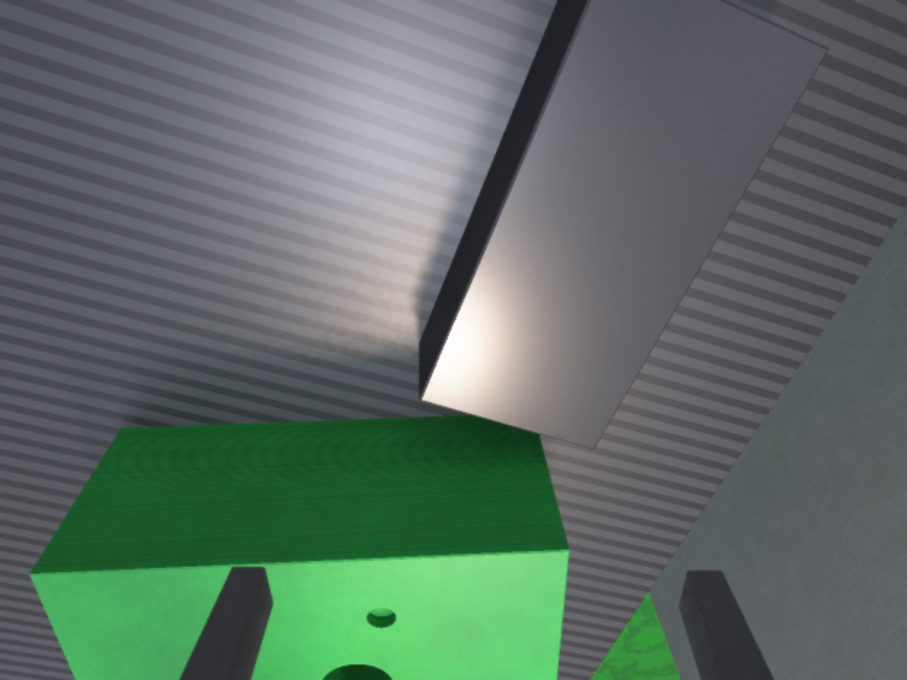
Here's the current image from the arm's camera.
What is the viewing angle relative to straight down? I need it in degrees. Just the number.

29

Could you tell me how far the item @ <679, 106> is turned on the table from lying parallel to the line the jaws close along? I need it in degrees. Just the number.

68

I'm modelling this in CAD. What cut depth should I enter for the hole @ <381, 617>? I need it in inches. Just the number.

0.2

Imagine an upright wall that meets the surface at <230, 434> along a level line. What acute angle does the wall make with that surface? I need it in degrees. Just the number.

0

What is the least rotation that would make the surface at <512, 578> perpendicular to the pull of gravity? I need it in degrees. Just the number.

0

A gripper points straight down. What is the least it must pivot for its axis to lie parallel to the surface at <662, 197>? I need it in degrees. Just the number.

90

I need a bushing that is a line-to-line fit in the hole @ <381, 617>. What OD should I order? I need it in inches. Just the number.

0.4

